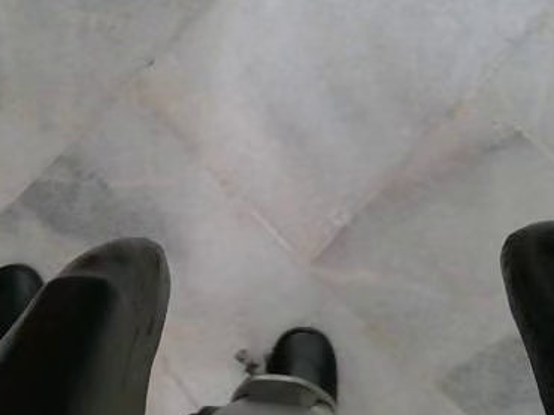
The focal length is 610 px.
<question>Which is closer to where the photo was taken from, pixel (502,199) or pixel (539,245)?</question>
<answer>Pixel (539,245).</answer>
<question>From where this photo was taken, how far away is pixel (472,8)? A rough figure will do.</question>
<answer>Roughly 621 mm.</answer>
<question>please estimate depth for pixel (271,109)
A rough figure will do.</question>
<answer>Roughly 636 mm.</answer>
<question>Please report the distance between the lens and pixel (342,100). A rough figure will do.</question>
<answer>Roughly 630 mm.</answer>
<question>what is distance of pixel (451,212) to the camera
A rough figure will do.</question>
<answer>Roughly 622 mm.</answer>
